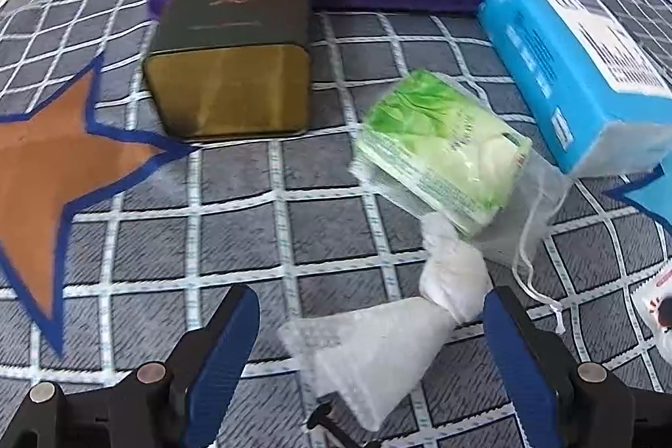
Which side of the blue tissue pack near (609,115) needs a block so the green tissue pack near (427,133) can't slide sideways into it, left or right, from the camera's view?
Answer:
left
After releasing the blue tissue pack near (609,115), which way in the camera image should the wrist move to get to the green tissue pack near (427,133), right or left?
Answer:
left
